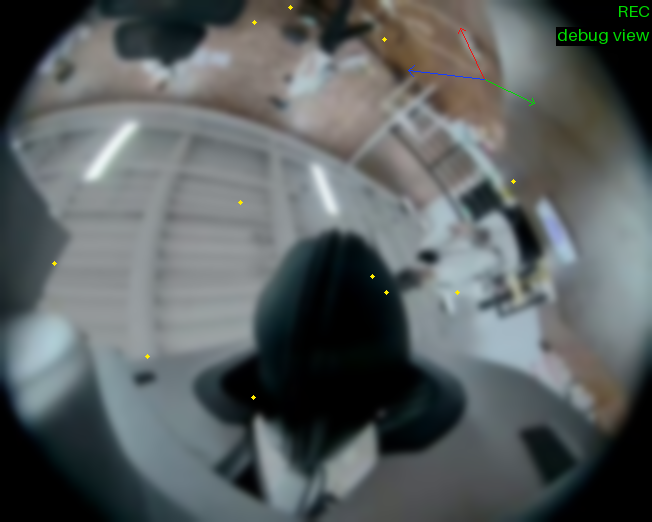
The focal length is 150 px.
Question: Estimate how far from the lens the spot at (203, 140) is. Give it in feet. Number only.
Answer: 6.7

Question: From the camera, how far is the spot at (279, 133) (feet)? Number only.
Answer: 8.5

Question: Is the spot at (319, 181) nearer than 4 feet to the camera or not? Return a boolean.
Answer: False

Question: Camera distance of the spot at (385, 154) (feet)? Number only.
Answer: 11.9

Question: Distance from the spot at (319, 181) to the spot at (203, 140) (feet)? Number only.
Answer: 8.1

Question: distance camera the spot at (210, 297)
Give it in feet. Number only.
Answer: 4.7

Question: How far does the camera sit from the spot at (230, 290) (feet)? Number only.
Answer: 5.2

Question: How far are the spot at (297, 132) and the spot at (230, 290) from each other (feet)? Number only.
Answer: 10.9

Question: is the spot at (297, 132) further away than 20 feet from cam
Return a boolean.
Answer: False

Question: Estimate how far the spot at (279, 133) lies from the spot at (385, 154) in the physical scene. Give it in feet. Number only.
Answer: 9.3

